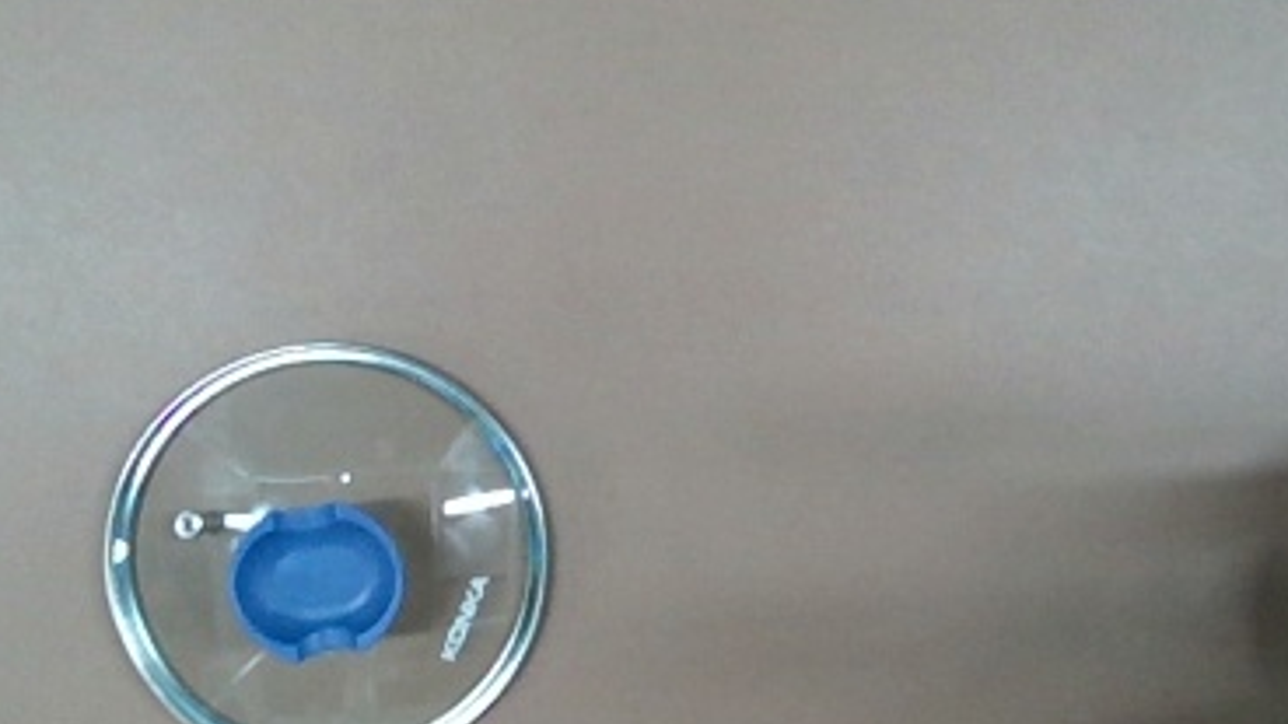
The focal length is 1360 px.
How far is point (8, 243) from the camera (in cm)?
52.3
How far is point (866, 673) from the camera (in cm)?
57.5
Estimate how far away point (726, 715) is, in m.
0.571
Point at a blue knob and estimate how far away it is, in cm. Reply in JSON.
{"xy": [316, 575], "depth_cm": 50.2}
